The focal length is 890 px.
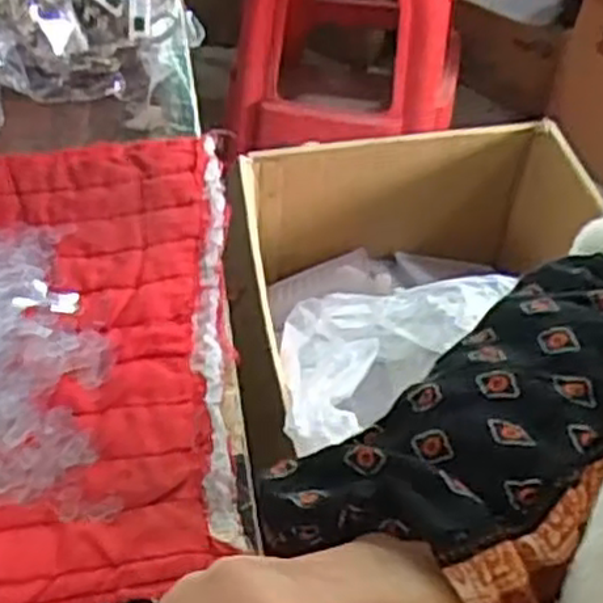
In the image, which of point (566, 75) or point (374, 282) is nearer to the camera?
point (374, 282)

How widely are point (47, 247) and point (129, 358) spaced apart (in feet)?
0.323

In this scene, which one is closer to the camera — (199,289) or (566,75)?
(199,289)

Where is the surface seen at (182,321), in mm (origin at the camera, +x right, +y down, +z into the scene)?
(-62, 11, 459)

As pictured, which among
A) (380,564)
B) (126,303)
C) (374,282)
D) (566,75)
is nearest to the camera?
(380,564)

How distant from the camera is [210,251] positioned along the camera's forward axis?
0.496 m

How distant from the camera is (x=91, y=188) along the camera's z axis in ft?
1.724

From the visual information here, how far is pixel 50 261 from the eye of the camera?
48.5cm

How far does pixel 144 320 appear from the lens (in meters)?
0.458

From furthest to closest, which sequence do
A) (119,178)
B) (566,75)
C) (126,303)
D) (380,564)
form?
1. (566,75)
2. (119,178)
3. (126,303)
4. (380,564)

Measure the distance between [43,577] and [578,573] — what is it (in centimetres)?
21.7

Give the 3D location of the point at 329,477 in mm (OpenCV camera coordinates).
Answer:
(9, 56, 277)

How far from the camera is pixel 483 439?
0.271m

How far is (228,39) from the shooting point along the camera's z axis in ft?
6.345

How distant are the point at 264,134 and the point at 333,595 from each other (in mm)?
1365

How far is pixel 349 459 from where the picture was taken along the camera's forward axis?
0.278m

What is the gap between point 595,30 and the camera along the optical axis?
1.545 metres

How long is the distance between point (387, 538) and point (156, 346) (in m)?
0.218

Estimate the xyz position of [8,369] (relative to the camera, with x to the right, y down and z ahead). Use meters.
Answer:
(-0.146, 0.033, 0.427)

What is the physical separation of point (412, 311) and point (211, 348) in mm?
398

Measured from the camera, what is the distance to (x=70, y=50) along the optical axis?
1.918ft

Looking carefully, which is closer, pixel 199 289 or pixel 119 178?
pixel 199 289

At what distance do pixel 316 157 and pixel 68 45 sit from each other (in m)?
0.374
